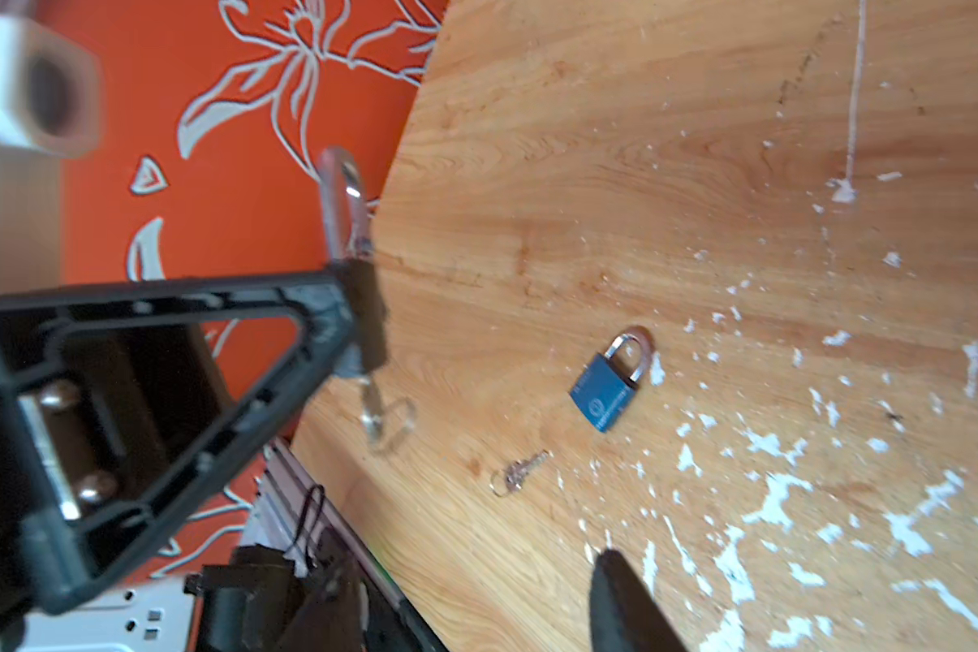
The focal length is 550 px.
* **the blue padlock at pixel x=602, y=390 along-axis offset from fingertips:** 8.8 inches
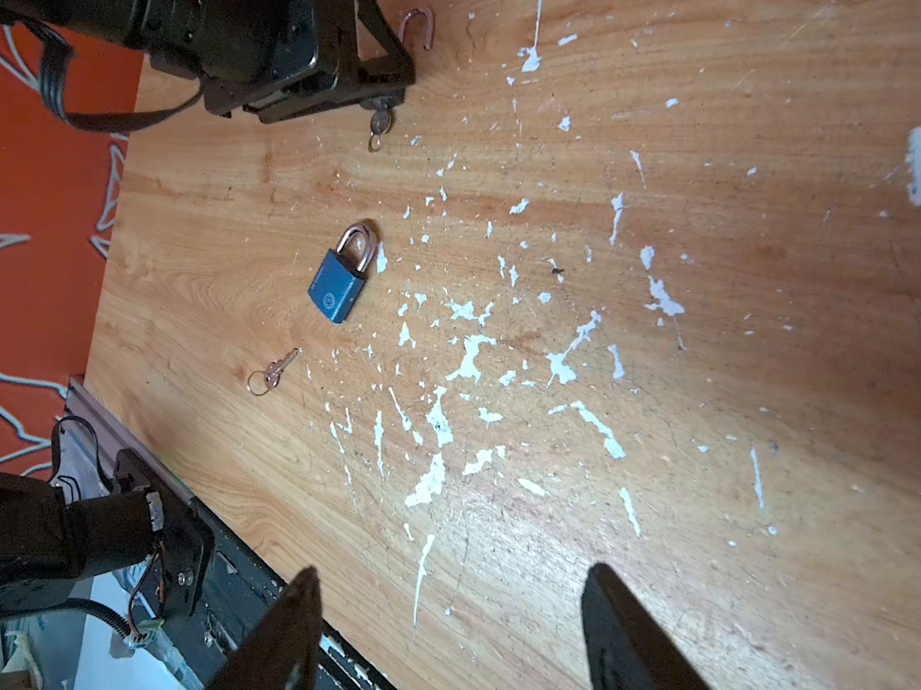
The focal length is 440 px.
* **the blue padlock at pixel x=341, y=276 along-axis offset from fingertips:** 8.7 inches
